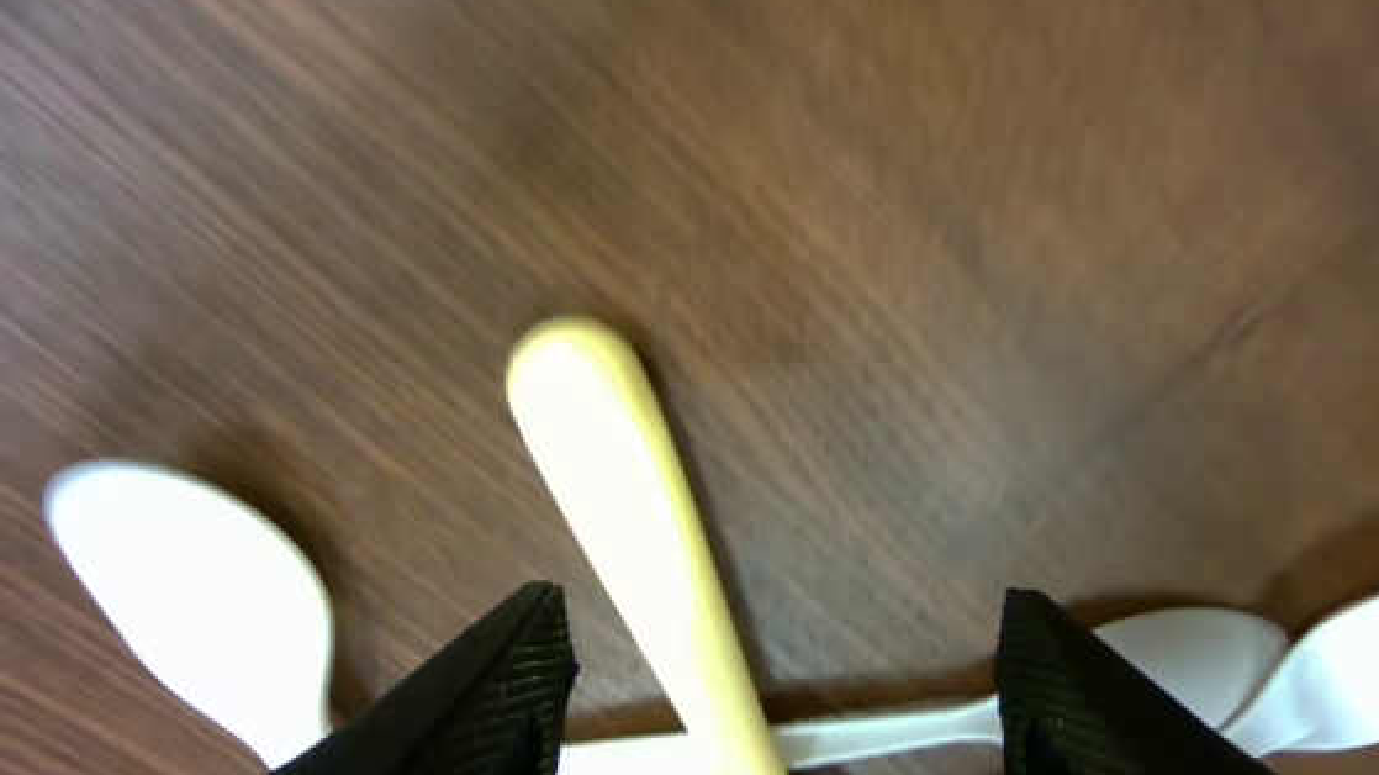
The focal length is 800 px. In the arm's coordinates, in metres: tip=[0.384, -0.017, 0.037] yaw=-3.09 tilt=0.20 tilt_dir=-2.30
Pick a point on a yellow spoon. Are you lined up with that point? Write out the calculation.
Yellow spoon: at (583, 403)
Spot straight below the gripper: (744, 450)
Offset right in the picture ≈ -0.026 m
Offset up in the picture ≈ 0.011 m
Picture right, in the arm's axes = (cos(yaw), sin(yaw)) = (cos(-3.09), sin(-3.09)) = (-0.999, -0.052)
Picture up, in the arm's axes = (-sin(yaw), cos(yaw)) = (0.052, -0.999)
Move = offset right × picture right + offset up × picture up = -0.026 × (-0.999, -0.052) + 0.011 × (0.052, -0.999) = (0.027, -0.010) m
New position = tip + move = (0.384, -0.017) + (0.027, -0.010) = (0.411, -0.027) m
Distance to move = √(0.027² + (-0.010)²) = 0.029 m
Lined up (within 0.02 m)? 0.029 ≥ 0.02, so no
